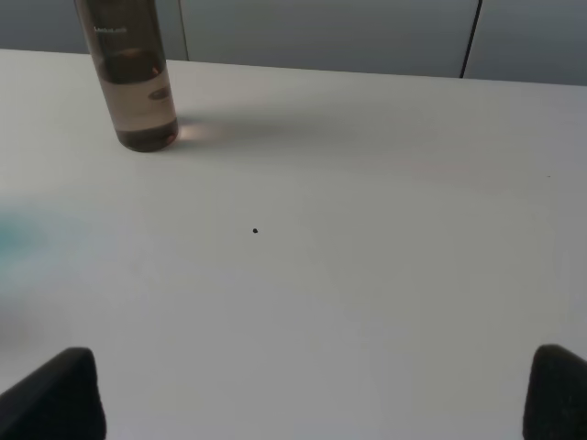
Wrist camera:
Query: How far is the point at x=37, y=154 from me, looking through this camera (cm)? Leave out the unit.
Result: 56.1
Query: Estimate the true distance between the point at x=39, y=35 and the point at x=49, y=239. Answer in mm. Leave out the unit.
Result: 492
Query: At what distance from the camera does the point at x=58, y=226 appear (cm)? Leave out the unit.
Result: 49.1
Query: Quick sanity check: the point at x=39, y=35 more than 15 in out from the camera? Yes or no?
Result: Yes.
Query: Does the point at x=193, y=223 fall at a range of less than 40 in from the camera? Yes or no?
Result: Yes.
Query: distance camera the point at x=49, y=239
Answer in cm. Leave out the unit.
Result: 48.0
